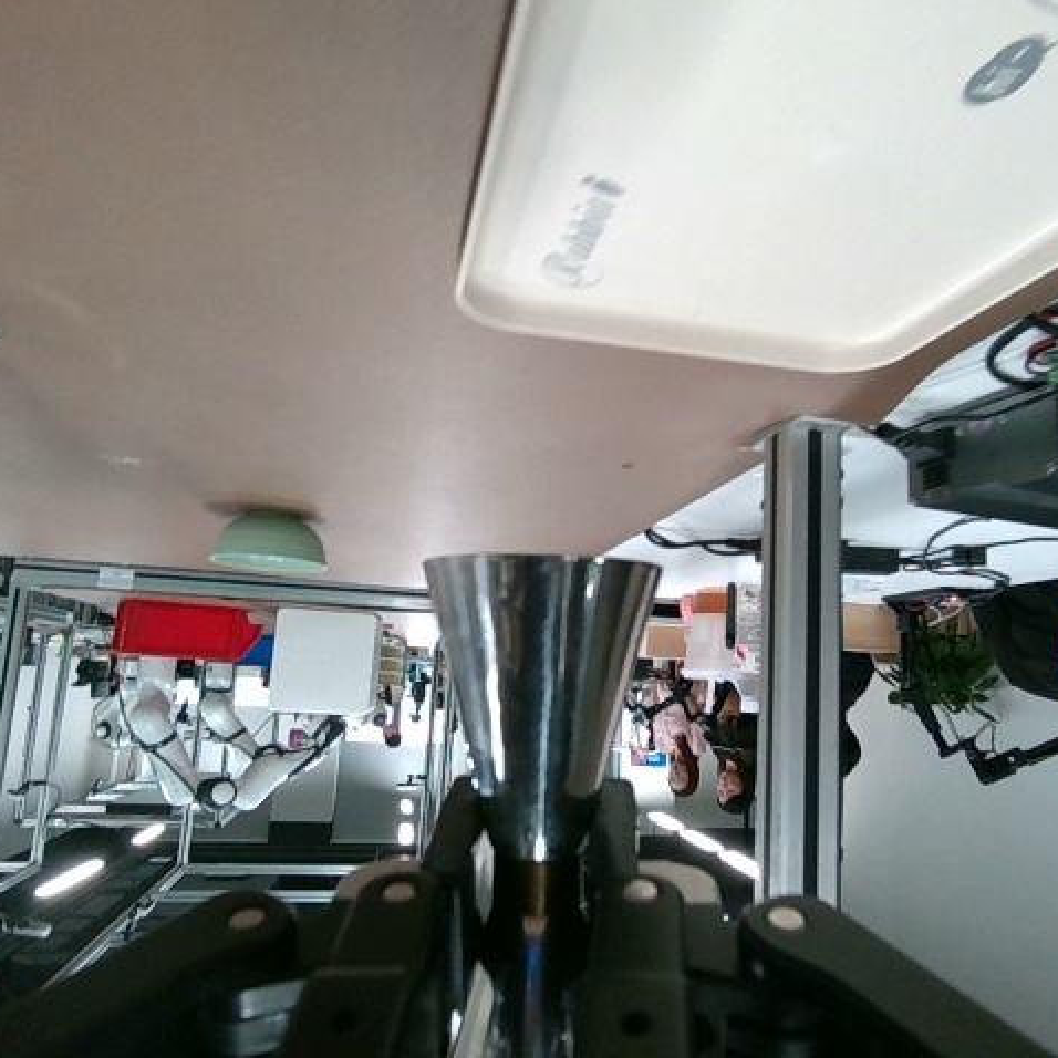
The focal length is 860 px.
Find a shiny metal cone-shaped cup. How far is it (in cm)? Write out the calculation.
Position in the image: (538, 631)
Opposite edges: (542, 556), (542, 862)
Apparent size = 862 - 556 = 306 px
Physical size: about 5.1 cm
Distance = focal length * physical size / apparent size = 860 * 5.1 / 306 = 14.3 cm
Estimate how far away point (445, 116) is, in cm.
28.0
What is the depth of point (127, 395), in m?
0.585
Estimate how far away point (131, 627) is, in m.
2.414
